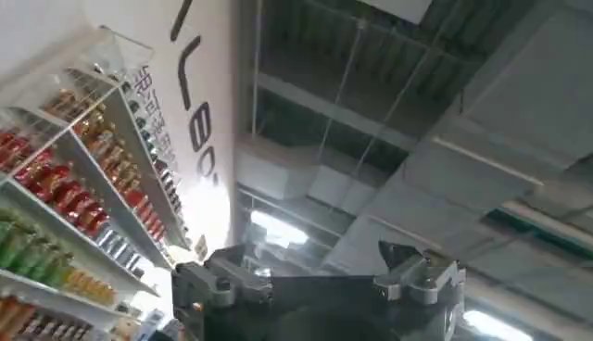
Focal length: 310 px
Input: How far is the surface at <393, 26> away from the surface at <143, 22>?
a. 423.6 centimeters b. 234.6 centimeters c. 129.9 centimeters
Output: b
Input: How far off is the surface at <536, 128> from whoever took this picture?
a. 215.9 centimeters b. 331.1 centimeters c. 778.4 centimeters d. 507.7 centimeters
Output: a
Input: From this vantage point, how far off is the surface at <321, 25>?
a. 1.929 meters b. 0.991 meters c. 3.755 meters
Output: c
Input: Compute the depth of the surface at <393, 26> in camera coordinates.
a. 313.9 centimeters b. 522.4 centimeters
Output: a
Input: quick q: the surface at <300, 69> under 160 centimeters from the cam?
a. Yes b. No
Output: b
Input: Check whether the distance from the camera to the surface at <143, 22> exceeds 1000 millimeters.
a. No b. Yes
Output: b
